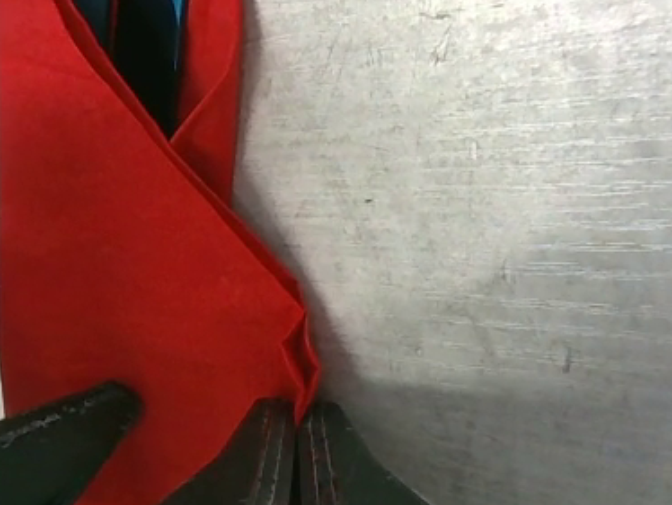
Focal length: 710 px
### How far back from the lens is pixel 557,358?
About 11.4 centimetres.

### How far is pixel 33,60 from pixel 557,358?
About 11.8 centimetres.

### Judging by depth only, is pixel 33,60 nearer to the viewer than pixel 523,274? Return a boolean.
False

